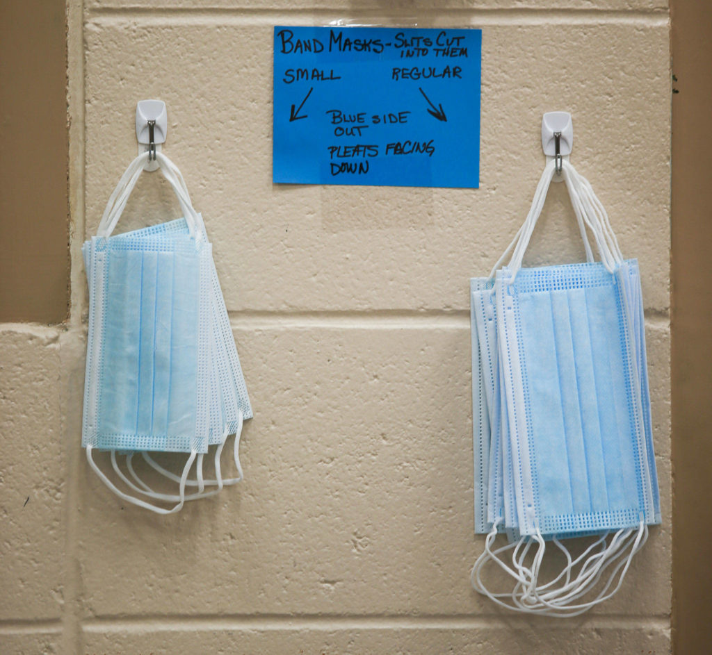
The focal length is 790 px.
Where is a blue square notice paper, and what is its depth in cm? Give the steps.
Position in the image: (377, 106)
Opposite edges: (274, 103), (479, 109)
Apparent size = √((479 − 274)² + (109 − 103)²) = 205 px
True size ≈ 13.9 cm
Distance = focal length × true size ÷ apparent size = 790 × 13.9 ÷ 205 = 53.6 cm
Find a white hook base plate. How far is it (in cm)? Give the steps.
Position in the image: (158, 128)
Opposite edges: (149, 170), (151, 100)
Apparent size = √((151 − 149)² + (170 − 100)²) = 70 px
True size ≈ 4.7 cm
Distance = focal length × true size ÷ apparent size = 790 × 4.7 ÷ 70 = 53.0 cm
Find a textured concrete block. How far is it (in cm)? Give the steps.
Position in the image: (327, 492)
Opposite edges: (80, 546), (665, 470)
Apparent size = √((665 − 80)² + (546 − 470)²) = 590 px
True size ≈ 39.9 cm
Distance = focal length × true size ÷ apparent size = 790 × 39.9 ÷ 590 = 53.4 cm
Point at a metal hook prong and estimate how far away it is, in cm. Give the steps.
Position in the image: (558, 154)
Opposite edges: (555, 131), (558, 174)
Apparent size = √((558 − 555)² + (174 − 131)²) = 43 px
True size ≈ 2.9 cm
Distance = focal length × true size ÷ apparent size = 790 × 2.9 ÷ 43 = 53.3 cm
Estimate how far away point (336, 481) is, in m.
0.532
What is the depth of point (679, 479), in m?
0.539
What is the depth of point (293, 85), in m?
0.530
